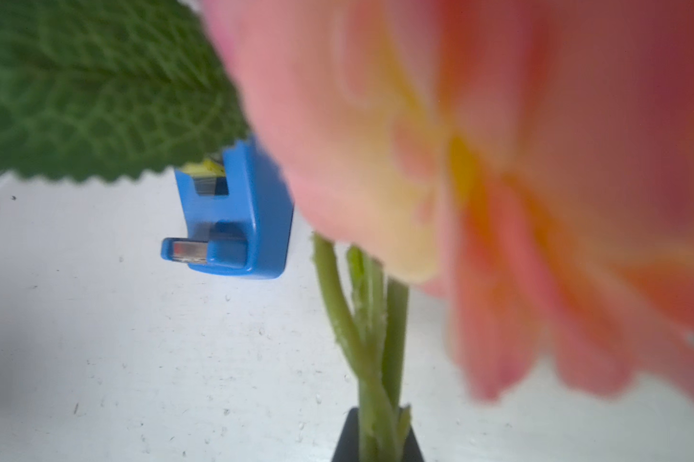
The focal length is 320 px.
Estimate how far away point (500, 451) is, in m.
0.143
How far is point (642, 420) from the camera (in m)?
0.129
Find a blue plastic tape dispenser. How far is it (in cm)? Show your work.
Position in the image: (237, 204)
Opposite edges: (180, 198), (291, 215)
Apparent span = √((291 − 180)² + (215 − 198)²) = 112 px
Actual span ≈ 6.0 cm
Depth = focal length × actual span / apparent span = 320 × 6.0 / 112 = 17.1 cm
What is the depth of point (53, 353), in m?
0.250
